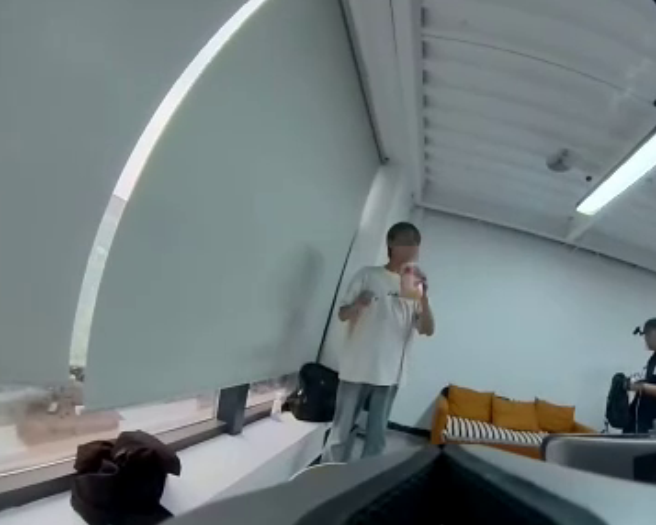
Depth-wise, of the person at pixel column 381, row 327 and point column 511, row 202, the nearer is the person at pixel column 381, row 327.
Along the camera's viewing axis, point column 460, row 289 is 2.88 m out.
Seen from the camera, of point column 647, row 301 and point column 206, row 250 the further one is point column 647, row 301.
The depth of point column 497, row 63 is 1.44 m.
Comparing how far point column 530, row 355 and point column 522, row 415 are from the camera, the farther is point column 530, row 355.
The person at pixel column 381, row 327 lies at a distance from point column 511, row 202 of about 2.49 m.
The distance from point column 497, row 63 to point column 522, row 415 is 3.16 m.
